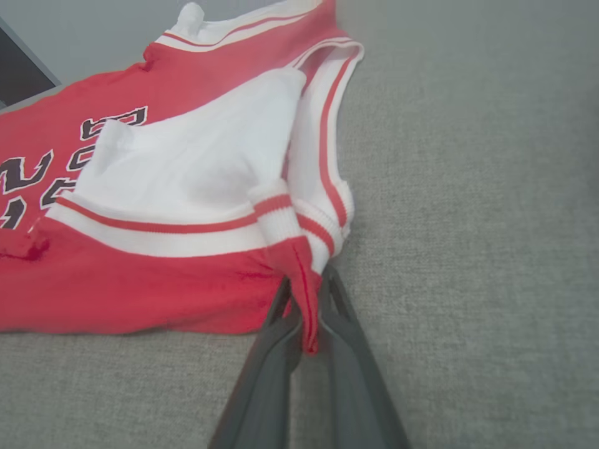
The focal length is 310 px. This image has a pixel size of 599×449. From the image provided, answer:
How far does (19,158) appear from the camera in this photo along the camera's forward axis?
243 mm

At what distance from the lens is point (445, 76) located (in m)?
0.15

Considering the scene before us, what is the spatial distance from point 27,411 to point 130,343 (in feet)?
0.18

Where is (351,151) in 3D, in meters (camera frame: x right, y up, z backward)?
(0.024, 0.033, -0.142)

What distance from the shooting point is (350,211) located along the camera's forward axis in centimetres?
11.3

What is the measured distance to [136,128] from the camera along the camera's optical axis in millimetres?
193

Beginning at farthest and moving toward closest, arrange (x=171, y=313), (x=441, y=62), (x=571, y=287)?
1. (x=441, y=62)
2. (x=171, y=313)
3. (x=571, y=287)

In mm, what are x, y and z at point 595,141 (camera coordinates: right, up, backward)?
(102, 29, -102)

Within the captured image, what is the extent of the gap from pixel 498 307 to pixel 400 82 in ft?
0.40

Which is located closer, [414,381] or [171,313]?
[414,381]

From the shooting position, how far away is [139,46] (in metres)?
0.68

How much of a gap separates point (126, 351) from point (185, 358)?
3.1cm

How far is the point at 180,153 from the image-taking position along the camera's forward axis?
0.531 ft

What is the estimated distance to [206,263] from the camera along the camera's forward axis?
0.383ft

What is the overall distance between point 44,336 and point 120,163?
0.10 m

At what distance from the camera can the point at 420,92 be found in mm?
151

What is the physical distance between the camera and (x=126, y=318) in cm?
12.3

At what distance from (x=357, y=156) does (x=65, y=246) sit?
149 mm

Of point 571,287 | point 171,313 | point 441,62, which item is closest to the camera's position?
point 571,287

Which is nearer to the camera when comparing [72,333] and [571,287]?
[571,287]

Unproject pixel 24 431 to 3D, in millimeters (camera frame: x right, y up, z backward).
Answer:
(-116, -87, -120)

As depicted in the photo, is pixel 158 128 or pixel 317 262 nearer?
pixel 317 262

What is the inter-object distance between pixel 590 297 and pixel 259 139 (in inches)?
4.82
